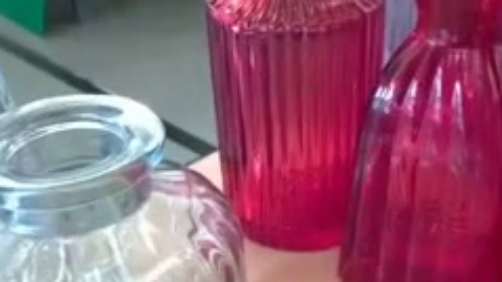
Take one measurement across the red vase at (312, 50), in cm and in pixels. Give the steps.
Real size ≈ 5.6 cm
Edge pixels: (211, 50), (381, 50)
Size in the image = 381 - 211 = 170 px
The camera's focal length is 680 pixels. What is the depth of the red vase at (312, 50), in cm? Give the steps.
Distance = focal length * real size / size in the image = 680 * 5.6 / 170 = 22.4 cm
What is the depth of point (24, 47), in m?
2.92
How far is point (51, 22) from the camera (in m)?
3.17
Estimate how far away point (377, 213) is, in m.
0.22
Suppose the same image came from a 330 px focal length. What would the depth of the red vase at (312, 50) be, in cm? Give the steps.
Distance = focal length * real size / size in the image = 330 * 5.6 / 170 = 10.9 cm
